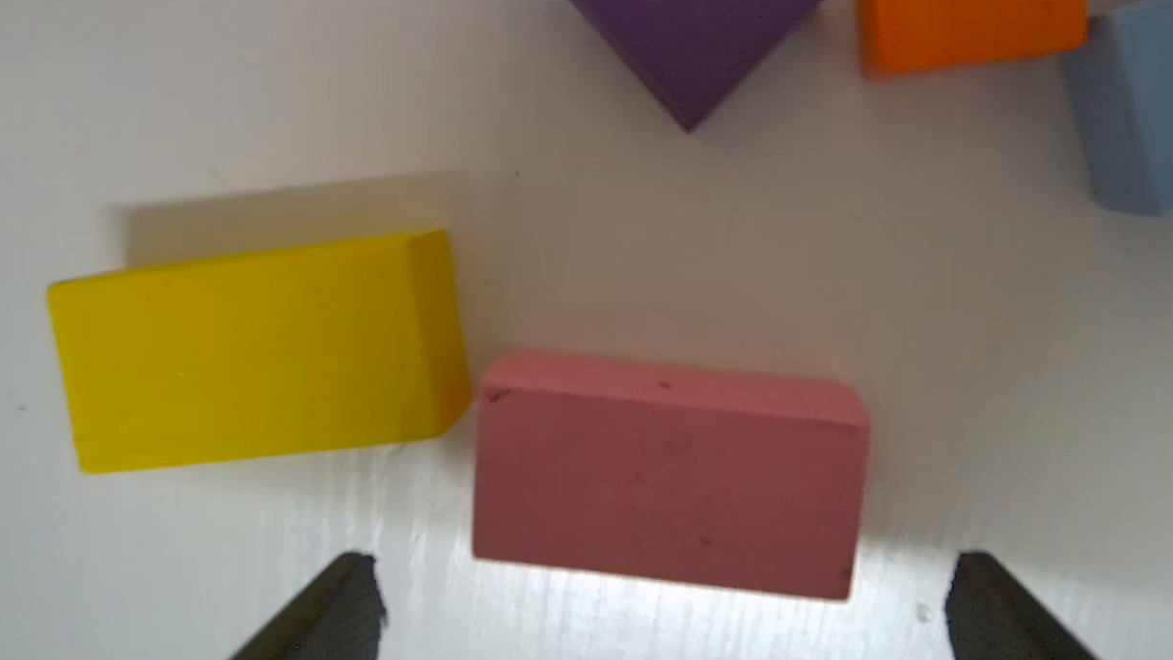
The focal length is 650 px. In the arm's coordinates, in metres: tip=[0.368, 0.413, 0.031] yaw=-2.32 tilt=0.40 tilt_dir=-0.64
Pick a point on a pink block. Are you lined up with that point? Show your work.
Pink block: pixel (667, 474)
Spot straight below the gripper: (656, 578)
Error right in the picture ≈ 0.002 m
Error up in the picture ≈ 0.015 m
Picture right, in the arm's axes = (cos(yaw), sin(yaw)) = (cos(-2.32), sin(-2.32)) = (-0.681, -0.732)
Picture up, in the arm's axes = (-sin(yaw), cos(yaw)) = (0.732, -0.681)
Move = error right · picture right + error up · picture up = 0.002 · (-0.681, -0.732) + 0.015 · (0.732, -0.681) = (0.010, -0.012) m
New position = tip + move = (0.368, 0.413) + (0.010, -0.012) = (0.378, 0.401) m
Length of the move = √(0.010² + (-0.012)²) = 0.016 m
Lined up (within 0.02 m)? 0.016 < 0.02, so yes
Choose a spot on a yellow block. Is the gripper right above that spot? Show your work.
Yellow block: pixel (252, 352)
Spot straight below the gripper: (656, 578)
Error right in the picture ≈ -0.063 m
Error up in the picture ≈ 0.033 m
Picture right, in the arm's axes = (cos(yaw), sin(yaw)) = (cos(-2.32), sin(-2.32)) = (-0.681, -0.732)
Picture up, in the arm's axes = (-sin(yaw), cos(yaw)) = (0.732, -0.681)
Move = error right · picture right + error up · picture up = -0.063 · (-0.681, -0.732) + 0.033 · (0.732, -0.681) = (0.067, 0.024) m
New position = tip + move = (0.368, 0.413) + (0.067, 0.024) = (0.435, 0.437) m
Length of the move = √(0.067² + 0.024²) = 0.071 m
Lined up (within 0.02 m)? 0.071 ≥ 0.02, so no
